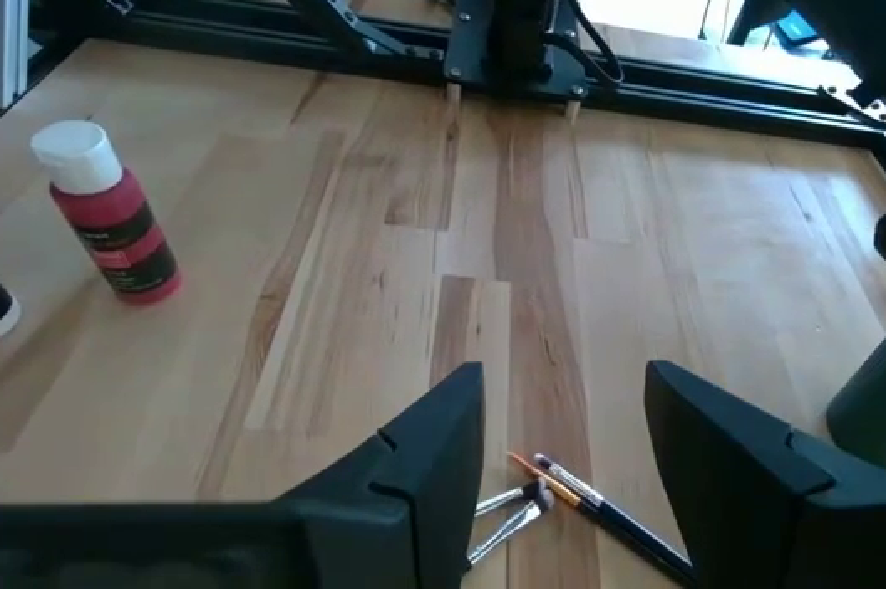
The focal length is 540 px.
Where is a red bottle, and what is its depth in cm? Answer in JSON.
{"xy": [111, 213], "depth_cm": 25.2}
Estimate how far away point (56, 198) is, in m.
0.24
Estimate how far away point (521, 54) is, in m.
0.46
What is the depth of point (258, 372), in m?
0.28
